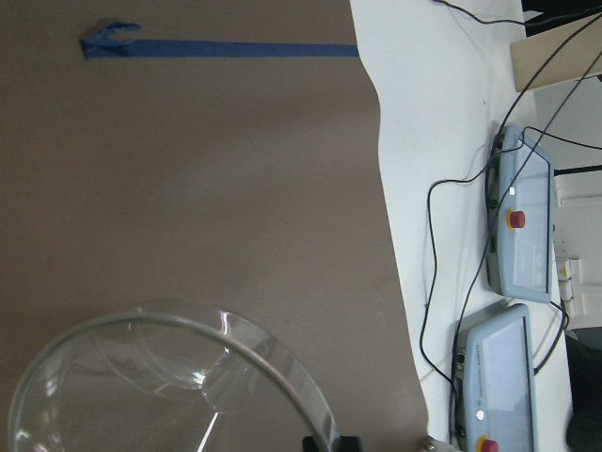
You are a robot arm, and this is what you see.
Answer this for the image: the point at (556, 66) closer to the camera than the point at (15, 208)? Write 1 for yes and 0 for no.
0
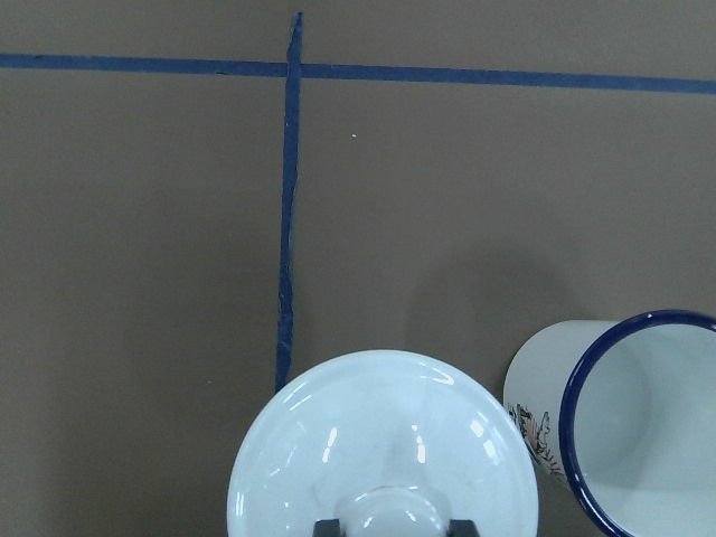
Answer this for the image: the point at (190, 418) closer to the camera than the point at (584, 363)? Write 1 for yes and 0 for no.
0
